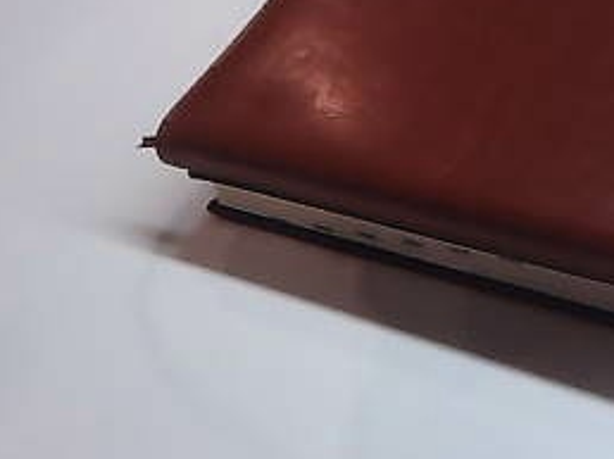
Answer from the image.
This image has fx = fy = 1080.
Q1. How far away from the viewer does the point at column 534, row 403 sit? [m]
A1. Roughly 0.31 m from the viewpoint.

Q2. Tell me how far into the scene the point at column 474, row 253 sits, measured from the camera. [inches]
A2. It's about 13 in away.

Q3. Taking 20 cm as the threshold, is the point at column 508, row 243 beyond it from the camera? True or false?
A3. True

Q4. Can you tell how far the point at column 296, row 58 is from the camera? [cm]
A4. Roughly 38 cm.

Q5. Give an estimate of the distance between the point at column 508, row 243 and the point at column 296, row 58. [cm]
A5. The distance is about 11 cm.

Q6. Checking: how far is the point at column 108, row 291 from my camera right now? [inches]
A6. About 16 in from the camera.

